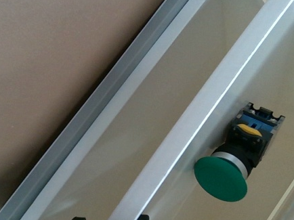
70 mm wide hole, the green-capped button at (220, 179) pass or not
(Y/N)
Y.
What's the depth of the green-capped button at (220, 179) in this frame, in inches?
Roughly 7.2 in.
